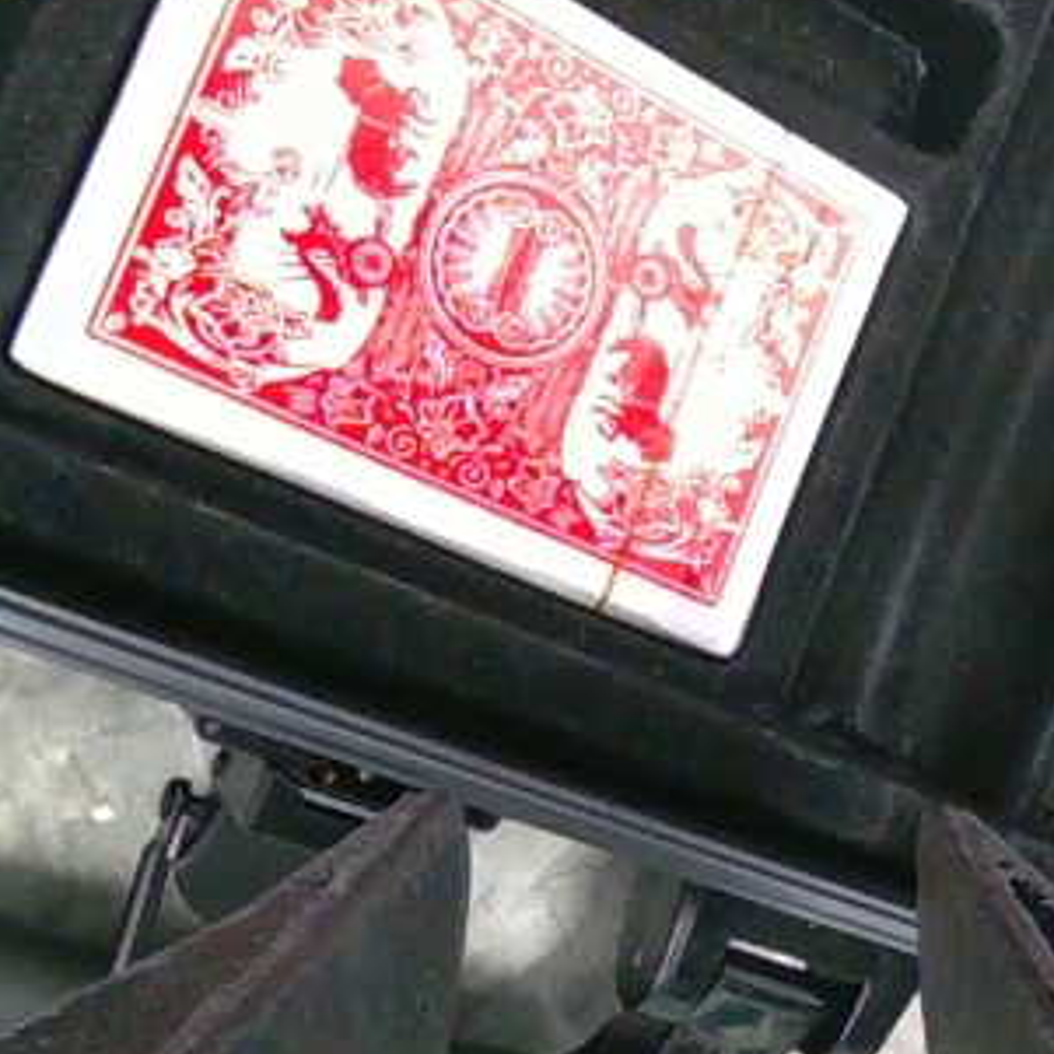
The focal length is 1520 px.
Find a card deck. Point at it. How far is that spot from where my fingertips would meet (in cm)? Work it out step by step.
Where the fingertips would meet: pixel (686, 835), depth ≈ 14.9 cm
Card deck: pixel (460, 264), depth ≈ 17.5 cm
Ahead = object depth - fingertip depth = 17.5 - 14.9 = 2.6 cm
Right of the fingertips ≈ -2.7 cm
Down from the fingertips ≈ -6.3 cm
Total distance = √(ahead² + right² + down²) = √(2.6² + (-2.7)² + (-6.3)²) = 7.3 cm
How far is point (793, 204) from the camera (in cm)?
19.2
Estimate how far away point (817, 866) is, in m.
0.179
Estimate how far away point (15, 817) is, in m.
0.187
